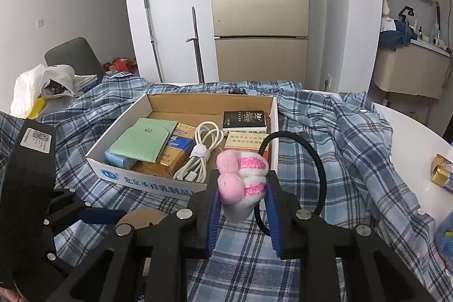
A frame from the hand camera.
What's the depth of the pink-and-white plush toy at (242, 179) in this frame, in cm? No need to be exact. 10
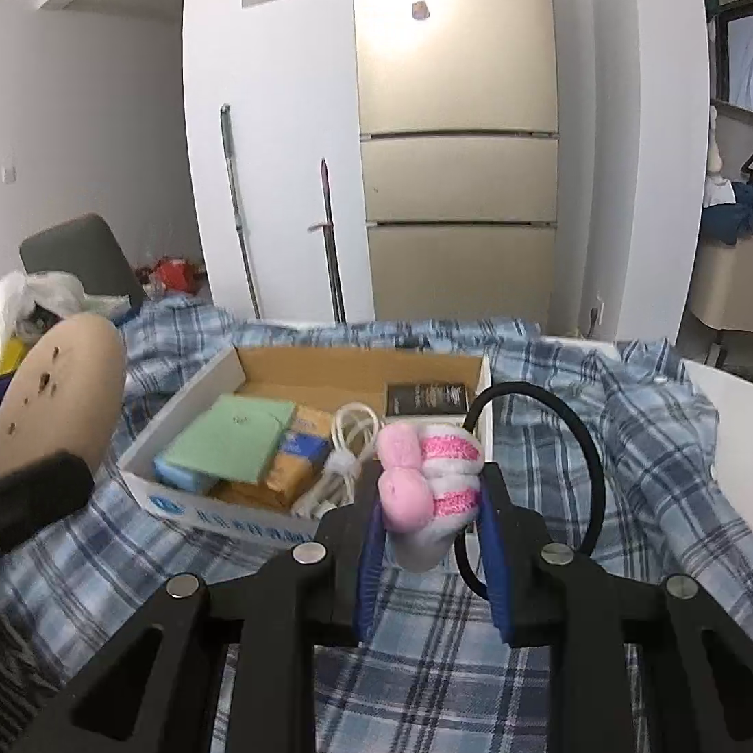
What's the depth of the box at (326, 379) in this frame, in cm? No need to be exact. 38
